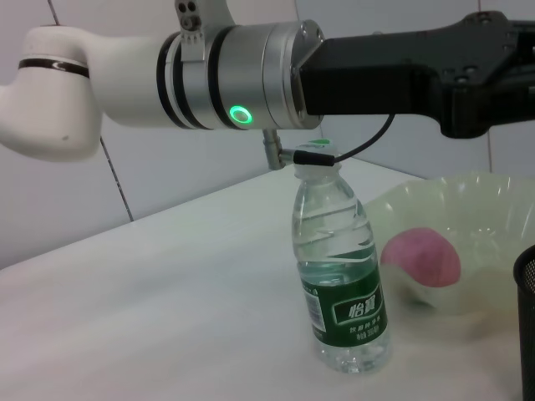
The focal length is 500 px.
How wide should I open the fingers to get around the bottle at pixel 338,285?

Approximately 2.3 in.

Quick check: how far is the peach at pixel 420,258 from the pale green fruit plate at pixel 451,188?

Approximately 5.9 in.

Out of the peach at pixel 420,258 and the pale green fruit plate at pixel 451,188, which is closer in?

The peach.

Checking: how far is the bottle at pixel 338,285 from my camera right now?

Approximately 14.0 in.

